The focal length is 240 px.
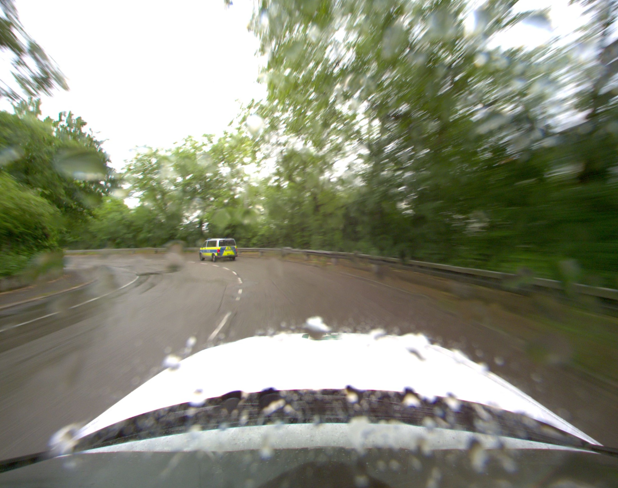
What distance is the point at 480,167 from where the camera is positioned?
6763mm

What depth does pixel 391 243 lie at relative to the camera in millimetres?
11997

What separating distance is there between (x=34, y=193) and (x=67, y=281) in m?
4.72

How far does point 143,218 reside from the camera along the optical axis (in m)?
36.0

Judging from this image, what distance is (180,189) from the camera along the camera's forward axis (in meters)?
31.8

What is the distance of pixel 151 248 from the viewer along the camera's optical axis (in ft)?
113

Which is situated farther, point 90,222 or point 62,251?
point 90,222

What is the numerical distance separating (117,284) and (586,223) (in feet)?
52.2

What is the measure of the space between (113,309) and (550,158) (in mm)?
11343

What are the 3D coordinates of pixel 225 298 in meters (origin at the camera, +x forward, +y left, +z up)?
(7.03, 2.35, -1.53)

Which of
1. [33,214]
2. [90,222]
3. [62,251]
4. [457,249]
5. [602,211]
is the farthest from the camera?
[90,222]

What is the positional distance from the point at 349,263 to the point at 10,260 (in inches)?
574

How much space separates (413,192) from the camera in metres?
9.09

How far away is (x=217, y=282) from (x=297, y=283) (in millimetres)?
3644

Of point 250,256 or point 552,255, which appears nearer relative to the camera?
point 552,255

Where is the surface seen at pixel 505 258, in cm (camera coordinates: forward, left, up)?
(686, -570, -42)

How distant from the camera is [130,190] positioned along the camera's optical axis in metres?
32.6

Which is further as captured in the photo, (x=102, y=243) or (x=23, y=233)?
(x=102, y=243)

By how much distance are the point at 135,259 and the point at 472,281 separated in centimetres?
3299

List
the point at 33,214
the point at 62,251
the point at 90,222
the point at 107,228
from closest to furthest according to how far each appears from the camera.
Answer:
the point at 33,214, the point at 62,251, the point at 90,222, the point at 107,228

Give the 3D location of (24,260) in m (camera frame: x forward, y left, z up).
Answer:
(11.07, 12.25, -0.69)

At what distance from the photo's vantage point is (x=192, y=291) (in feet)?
28.1

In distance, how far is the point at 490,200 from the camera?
7.67 m
